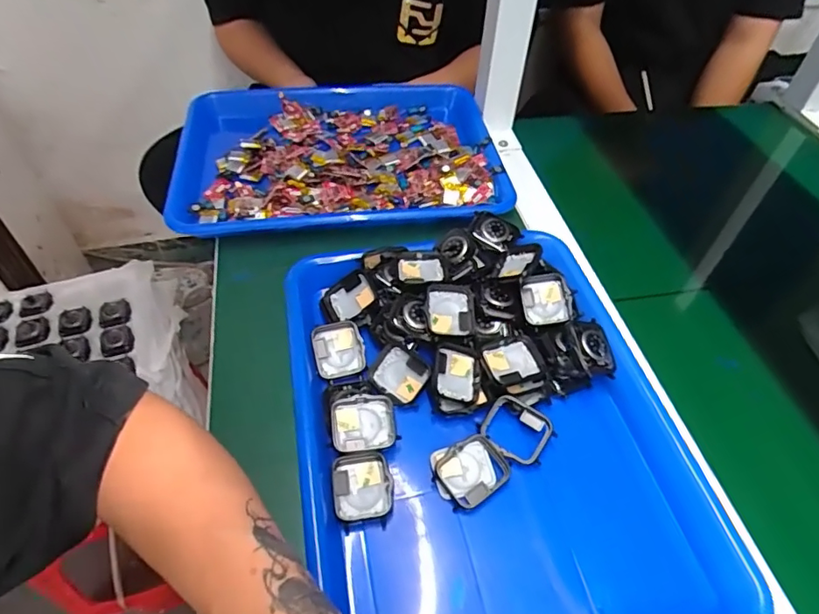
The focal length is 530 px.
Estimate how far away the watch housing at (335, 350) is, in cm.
41.4
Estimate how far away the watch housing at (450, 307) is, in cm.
41.3
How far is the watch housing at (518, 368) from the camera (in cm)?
38.9
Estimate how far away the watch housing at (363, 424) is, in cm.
36.5
